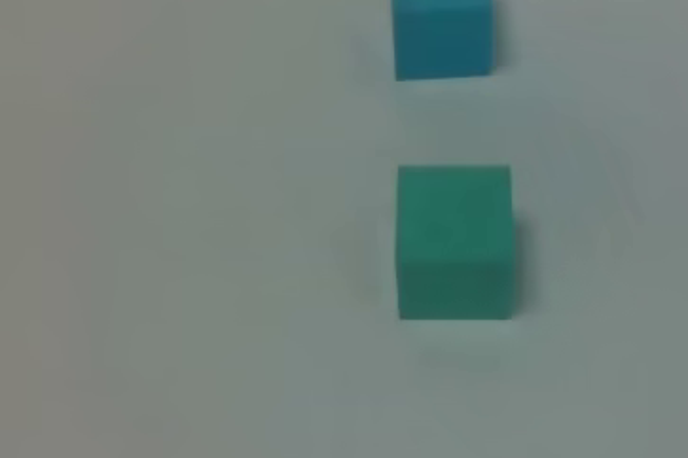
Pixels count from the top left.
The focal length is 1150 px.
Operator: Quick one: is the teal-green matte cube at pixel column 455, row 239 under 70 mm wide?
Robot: yes
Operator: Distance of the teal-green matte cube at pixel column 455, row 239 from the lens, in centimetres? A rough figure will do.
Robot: about 39 cm
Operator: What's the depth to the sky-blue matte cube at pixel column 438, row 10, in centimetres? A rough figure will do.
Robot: about 46 cm
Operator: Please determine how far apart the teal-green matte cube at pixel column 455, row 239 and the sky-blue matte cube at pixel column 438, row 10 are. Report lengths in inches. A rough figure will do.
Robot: about 4 in
